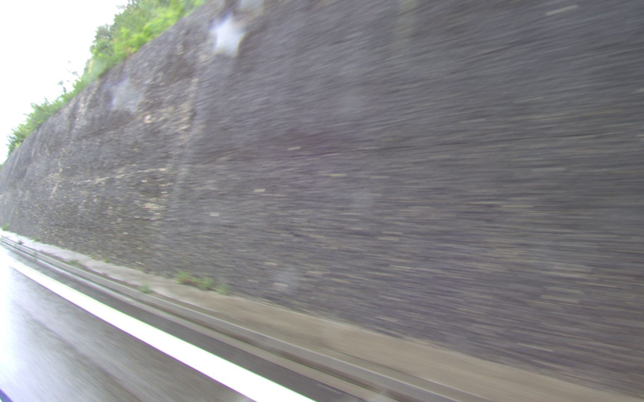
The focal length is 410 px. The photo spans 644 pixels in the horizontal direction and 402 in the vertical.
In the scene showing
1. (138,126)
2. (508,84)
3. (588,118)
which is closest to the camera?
(588,118)

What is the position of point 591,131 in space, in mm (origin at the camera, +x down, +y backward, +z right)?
(-559, -3369, 2240)

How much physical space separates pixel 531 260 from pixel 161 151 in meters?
8.05

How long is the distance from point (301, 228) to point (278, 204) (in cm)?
69

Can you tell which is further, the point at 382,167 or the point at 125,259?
the point at 125,259

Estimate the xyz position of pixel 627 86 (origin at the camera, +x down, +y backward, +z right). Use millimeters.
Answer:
(-888, -3236, 2439)

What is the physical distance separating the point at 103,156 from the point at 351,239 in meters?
10.4

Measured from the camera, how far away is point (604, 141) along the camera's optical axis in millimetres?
3248

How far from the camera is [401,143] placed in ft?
15.3

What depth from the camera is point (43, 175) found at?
18549mm

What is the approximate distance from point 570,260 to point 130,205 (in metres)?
9.17

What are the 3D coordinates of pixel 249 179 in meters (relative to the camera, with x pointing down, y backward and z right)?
(-0.34, -6.49, -1.17)

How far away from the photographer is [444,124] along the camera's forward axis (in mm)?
4265

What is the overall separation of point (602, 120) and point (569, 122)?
0.76 feet

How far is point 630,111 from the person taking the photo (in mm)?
3206

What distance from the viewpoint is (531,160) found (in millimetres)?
3611

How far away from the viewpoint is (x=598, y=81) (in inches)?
134

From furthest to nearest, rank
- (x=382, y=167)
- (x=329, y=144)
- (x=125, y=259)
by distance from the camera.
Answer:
(x=125, y=259), (x=329, y=144), (x=382, y=167)

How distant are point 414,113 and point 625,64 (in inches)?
75.8

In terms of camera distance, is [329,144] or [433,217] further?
[329,144]

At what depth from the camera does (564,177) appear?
338 centimetres

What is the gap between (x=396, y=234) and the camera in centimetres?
439

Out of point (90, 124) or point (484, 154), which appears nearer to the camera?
point (484, 154)
